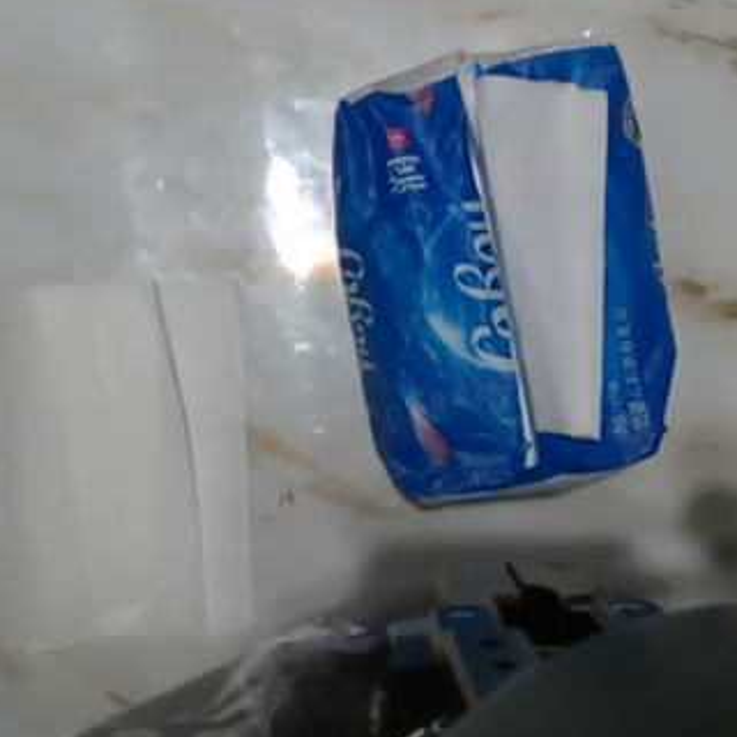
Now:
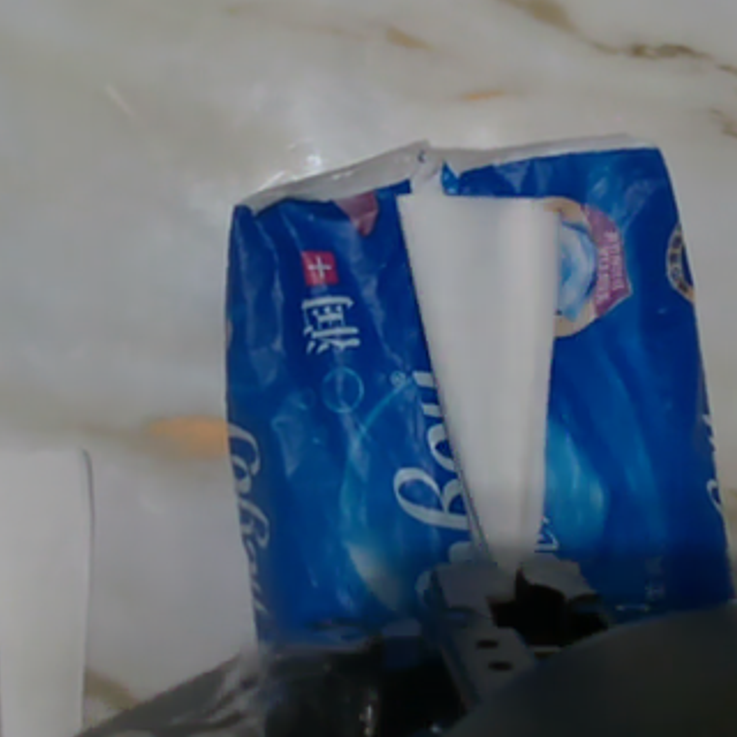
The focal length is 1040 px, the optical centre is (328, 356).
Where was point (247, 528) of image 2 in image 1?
[355, 316]
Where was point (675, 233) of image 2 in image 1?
[627, 102]
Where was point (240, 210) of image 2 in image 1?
[343, 103]
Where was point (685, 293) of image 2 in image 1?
[636, 142]
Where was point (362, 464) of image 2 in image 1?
[433, 262]
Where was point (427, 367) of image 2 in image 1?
[475, 198]
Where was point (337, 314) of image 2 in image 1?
[410, 167]
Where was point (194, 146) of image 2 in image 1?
[295, 63]
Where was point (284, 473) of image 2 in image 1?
[382, 273]
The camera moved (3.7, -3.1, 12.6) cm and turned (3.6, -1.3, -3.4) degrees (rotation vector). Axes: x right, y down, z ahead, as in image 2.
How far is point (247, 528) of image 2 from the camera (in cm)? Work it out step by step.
Match in image 1: (355, 316)
Lens distortion: small
Without the rotation = (355, 316) rotated by (-3.6, 1.3, 3.4) degrees = (379, 384)
Shift in y = 384 - 528 = -144 px
Pixels from centre = 384 - 356 = 28 px
Depth = (focal length * move down - pixels from centre * move ahead) / shift = (1040 * (-3.1) - 28 * 12.6) / (-144) = (-3224 - 352.8) / (-144) = -3576.8 / (-144) = 24.8 cm
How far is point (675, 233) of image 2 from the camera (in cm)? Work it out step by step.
Match in image 1: (627, 102)
Lens distortion: small
Without the rotation = (627, 102) rotated by (-3.6, 1.3, 3.4) degrees = (661, 187)
Shift in y = 187 - 233 = -46 px
Pixels from centre = 187 - 356 = -169 px
Depth = (focal length * move down - pixels from centre * move ahead) / shift = (1040 * (-3.1) - (-169) * 12.6) / (-46) = (-3224 - (-2129.4)) / (-46) = -1094.6 / (-46) = 23.8 cm
